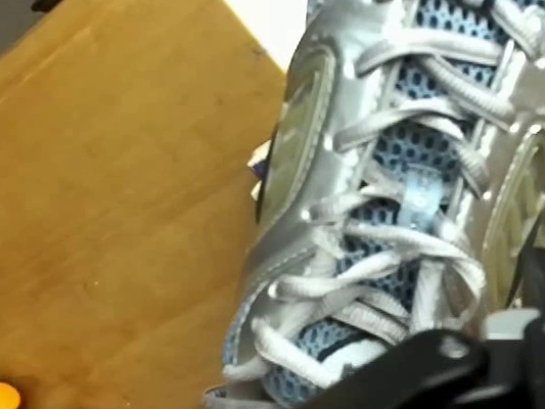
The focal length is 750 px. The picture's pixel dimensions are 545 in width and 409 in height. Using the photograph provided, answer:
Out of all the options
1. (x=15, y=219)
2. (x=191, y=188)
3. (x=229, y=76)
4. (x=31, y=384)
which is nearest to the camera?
(x=229, y=76)

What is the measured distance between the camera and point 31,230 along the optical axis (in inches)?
15.06

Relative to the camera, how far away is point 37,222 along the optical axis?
0.38 metres

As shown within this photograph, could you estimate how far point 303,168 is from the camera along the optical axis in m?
0.18

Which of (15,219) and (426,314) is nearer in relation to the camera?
(426,314)

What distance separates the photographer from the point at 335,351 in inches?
7.08

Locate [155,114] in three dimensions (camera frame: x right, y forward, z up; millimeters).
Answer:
(-48, 338, 39)

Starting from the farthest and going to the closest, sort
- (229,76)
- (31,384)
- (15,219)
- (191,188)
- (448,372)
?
1. (31,384)
2. (15,219)
3. (191,188)
4. (229,76)
5. (448,372)

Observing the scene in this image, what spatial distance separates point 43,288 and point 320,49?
0.847ft

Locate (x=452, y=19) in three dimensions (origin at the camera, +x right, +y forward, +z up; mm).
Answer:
(42, 172, 43)

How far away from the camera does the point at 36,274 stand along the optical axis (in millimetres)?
394

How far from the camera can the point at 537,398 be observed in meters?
0.10

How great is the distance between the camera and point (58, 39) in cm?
33.7

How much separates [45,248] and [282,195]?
227mm

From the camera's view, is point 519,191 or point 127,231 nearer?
point 519,191

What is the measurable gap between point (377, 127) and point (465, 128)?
0.02 meters

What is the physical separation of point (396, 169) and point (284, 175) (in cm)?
2.8

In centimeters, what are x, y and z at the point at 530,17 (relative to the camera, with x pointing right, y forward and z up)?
(6.0, 17.0, 4.4)

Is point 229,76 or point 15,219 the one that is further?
point 15,219

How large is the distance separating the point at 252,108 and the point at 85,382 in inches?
7.28

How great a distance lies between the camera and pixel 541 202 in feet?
0.62

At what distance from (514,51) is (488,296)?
2.33 inches

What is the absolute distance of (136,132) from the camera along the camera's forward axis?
345 mm
